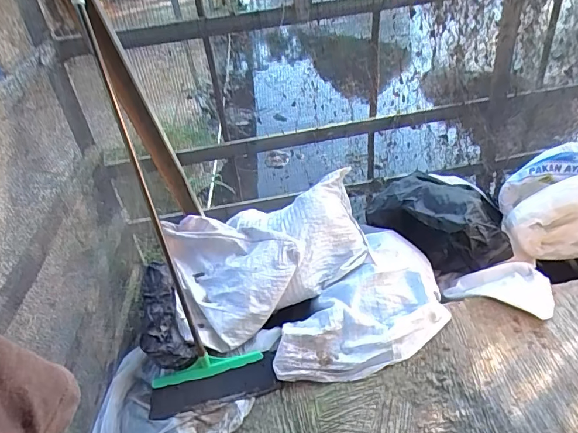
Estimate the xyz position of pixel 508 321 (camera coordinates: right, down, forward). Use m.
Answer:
(0.703, 0.337, 1.397)

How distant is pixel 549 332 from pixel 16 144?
4.909ft

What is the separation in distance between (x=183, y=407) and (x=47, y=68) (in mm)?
1364

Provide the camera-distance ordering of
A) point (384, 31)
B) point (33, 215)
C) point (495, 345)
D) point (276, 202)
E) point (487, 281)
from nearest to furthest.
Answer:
point (33, 215) → point (495, 345) → point (487, 281) → point (384, 31) → point (276, 202)

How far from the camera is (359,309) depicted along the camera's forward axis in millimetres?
1409

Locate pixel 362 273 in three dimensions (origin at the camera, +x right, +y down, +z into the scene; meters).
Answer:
(0.247, 0.192, 1.462)

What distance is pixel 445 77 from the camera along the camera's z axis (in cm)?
209.4

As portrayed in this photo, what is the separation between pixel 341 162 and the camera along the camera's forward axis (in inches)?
91.09

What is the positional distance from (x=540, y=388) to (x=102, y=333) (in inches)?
47.53

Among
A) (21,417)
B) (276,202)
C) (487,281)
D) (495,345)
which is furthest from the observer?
(276,202)

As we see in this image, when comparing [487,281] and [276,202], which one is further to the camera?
[276,202]

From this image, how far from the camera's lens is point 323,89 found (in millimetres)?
1952

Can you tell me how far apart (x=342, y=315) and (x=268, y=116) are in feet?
3.736

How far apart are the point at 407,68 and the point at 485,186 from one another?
82.3 cm

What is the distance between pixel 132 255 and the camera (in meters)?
2.397

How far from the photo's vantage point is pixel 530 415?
1.166 meters

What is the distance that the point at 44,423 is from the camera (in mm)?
340

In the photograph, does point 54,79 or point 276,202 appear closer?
point 54,79

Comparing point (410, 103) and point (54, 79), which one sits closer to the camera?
point (54, 79)

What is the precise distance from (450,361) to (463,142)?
1407 millimetres

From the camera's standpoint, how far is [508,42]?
2036mm

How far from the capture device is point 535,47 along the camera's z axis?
211.2cm

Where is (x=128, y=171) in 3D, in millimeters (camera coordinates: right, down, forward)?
(-758, -211, 2056)
